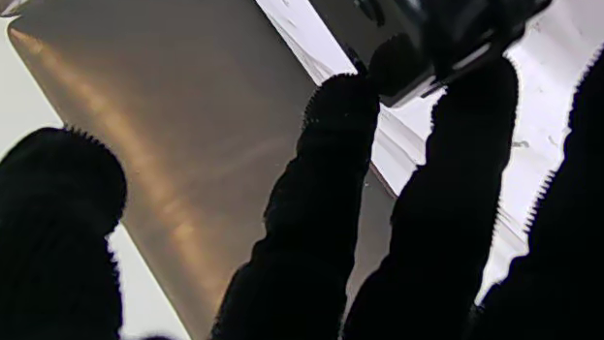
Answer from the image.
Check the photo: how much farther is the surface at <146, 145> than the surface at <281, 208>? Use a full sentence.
The surface at <146, 145> is more remote from the camera than the surface at <281, 208> by 32.9 centimetres.
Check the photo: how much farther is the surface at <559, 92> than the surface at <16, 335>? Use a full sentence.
The surface at <559, 92> is more remote from the camera than the surface at <16, 335> by 13.6 centimetres.
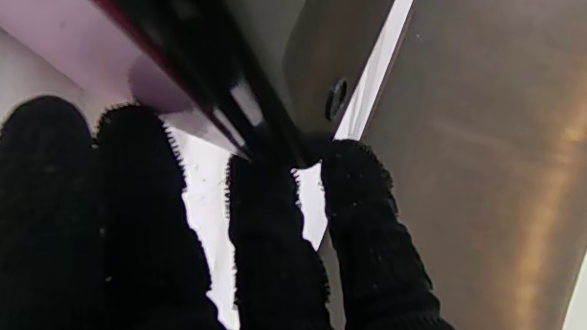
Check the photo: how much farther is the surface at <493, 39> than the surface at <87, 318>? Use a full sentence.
The surface at <493, 39> is more remote from the camera than the surface at <87, 318> by 35.4 centimetres.
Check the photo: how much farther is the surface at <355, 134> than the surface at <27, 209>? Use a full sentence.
The surface at <355, 134> is more remote from the camera than the surface at <27, 209> by 35.5 centimetres.
